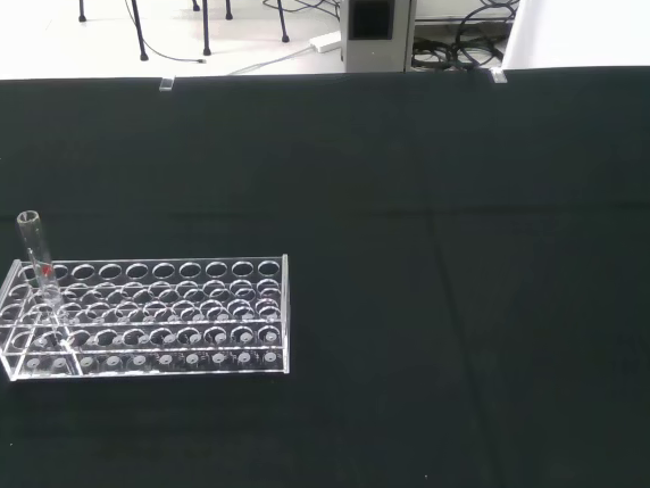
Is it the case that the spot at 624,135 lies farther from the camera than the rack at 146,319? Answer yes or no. yes
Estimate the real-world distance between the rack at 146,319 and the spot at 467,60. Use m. They're about 2.063 metres apart.
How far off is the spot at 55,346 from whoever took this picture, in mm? Looks like 650 millimetres.
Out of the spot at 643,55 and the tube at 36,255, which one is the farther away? The spot at 643,55, I'd say.
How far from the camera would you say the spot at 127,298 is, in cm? Around 69.8 centimetres.
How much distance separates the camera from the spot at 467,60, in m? The spot at 467,60 sits about 2.484 metres away.
